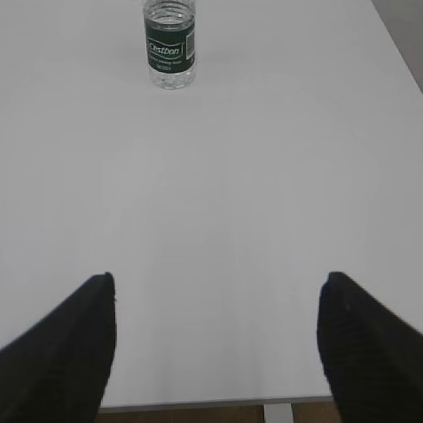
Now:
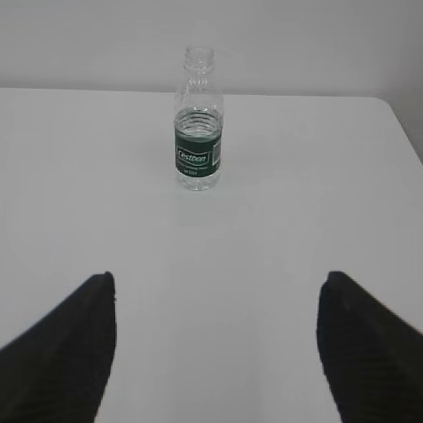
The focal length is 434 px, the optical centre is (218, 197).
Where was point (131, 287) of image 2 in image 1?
[109, 181]
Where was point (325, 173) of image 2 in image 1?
[303, 69]
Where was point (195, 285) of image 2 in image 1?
[173, 177]
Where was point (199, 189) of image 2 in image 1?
[174, 87]
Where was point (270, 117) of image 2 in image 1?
[246, 14]
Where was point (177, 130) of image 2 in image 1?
[147, 19]
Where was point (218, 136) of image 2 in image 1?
[191, 25]
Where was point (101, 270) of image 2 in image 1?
[77, 166]
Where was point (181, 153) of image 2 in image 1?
[152, 46]
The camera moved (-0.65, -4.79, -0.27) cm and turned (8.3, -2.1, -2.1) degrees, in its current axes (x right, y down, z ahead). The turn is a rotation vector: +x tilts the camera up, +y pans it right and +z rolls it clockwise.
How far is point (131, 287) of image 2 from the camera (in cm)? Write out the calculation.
Match in image 1: (109, 181)
Lens distortion: small
Corrected for the turn = (109, 181) rotated by (-8.3, 2.1, 2.1) degrees = (125, 240)
Shift in y = 240 - 287 = -47 px
Pixels from centre = 240 - 197 = 43 px
Depth = (focal length · move down - pixels from centre · move ahead) / shift = (434 · (-4.79) - 43 · (-0.27)) / (-47) = (-2078.86 - (-11.61)) / (-47) = -2067.25 / (-47) = 44.0 cm
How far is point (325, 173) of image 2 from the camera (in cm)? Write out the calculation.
Match in image 1: (303, 69)
Lens distortion: small
Corrected for the turn = (303, 69) rotated by (-8.3, 2.1, 2.1) degrees = (320, 138)
Shift in y = 138 - 173 = -35 px
Pixels from centre = 138 - 197 = -59 px
Depth = (focal length · move down - pixels from centre · move ahead) / shift = (434 · (-4.79) - (-59) · (-0.27)) / (-35) = (-2078.86 - 15.93) / (-35) = -2094.79 / (-35) = 59.9 cm
